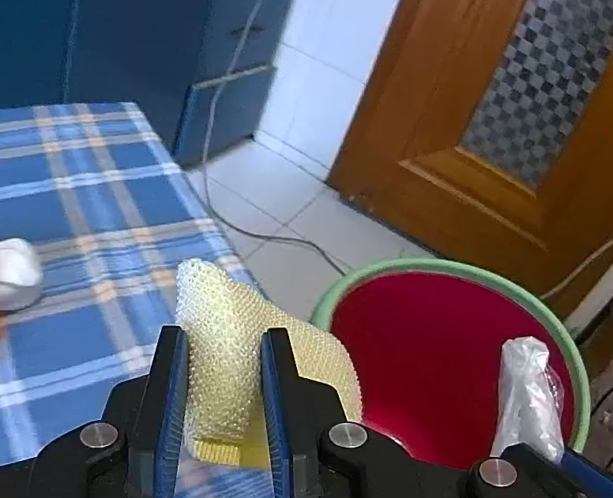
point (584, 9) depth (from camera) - 36.9 inches
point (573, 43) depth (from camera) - 39.1 inches
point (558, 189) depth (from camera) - 46.4 inches
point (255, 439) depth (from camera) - 5.0 inches
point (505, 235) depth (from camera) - 51.0 inches
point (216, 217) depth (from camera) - 48.6 inches
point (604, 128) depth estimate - 41.4 inches
